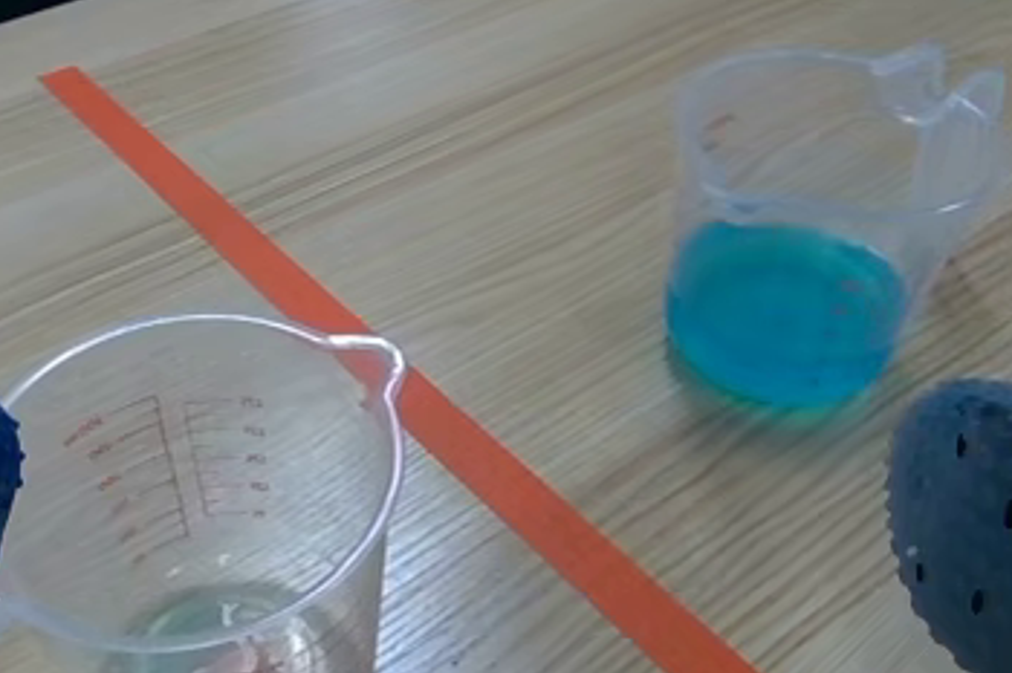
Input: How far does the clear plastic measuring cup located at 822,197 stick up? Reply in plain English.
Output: Its top is 83 mm up.
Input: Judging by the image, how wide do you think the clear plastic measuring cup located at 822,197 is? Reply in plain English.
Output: 81 mm, roughly.
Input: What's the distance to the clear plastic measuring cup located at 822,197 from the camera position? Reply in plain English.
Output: The camera is 391 mm from the clear plastic measuring cup located at 822,197.
